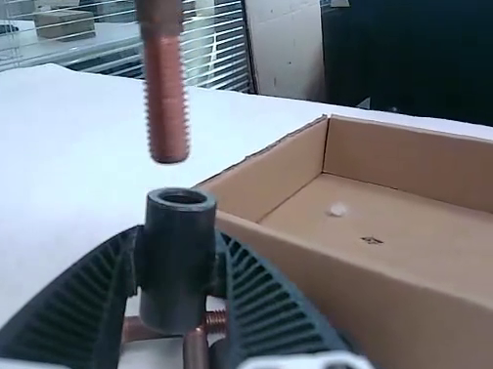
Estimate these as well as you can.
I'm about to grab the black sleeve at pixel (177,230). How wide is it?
About 0.020 m.

